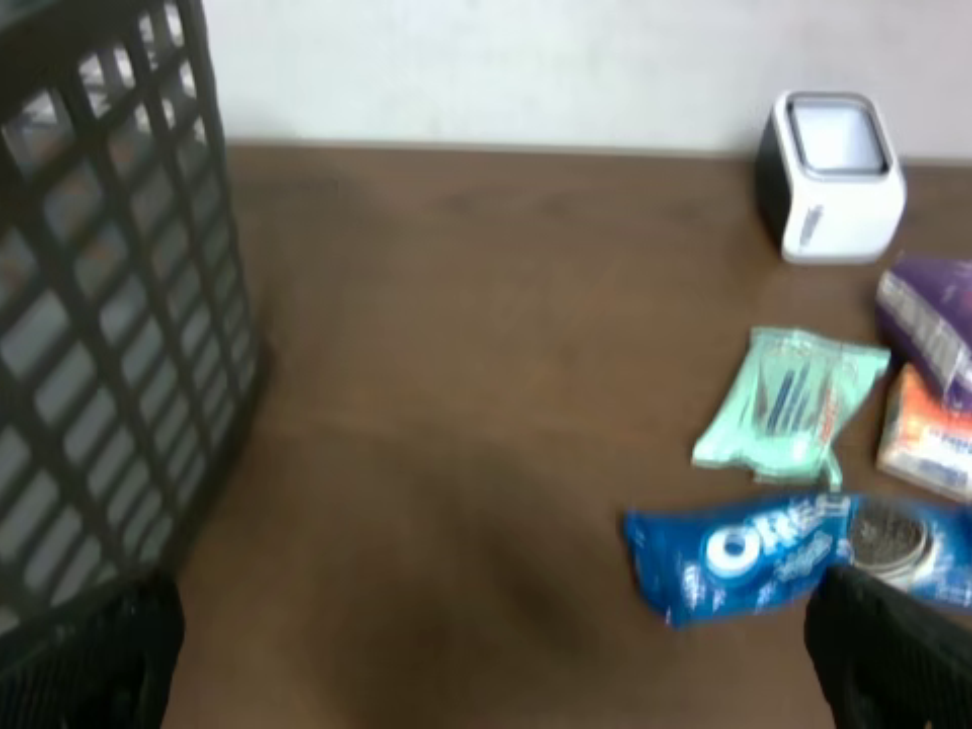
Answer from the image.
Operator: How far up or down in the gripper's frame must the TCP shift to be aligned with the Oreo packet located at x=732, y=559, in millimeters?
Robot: Down 159 millimeters.
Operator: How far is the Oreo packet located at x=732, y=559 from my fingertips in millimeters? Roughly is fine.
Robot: 270 millimeters.
